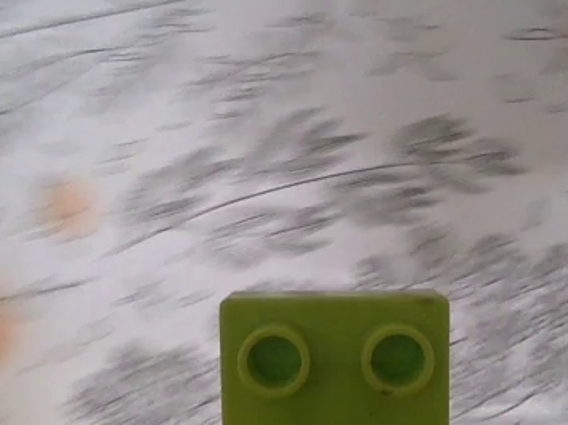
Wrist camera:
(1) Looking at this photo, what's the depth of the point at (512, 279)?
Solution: 15.6 centimetres
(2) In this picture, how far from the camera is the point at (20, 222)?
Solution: 18.3 centimetres
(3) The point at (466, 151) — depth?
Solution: 15.8 centimetres
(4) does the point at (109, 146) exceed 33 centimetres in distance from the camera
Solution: no
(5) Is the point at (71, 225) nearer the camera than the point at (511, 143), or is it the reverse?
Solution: the point at (511, 143)
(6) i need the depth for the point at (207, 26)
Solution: 17.1 centimetres
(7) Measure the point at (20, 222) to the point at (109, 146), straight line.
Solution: 3.5 centimetres
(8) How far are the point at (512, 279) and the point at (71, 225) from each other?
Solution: 12.1 centimetres
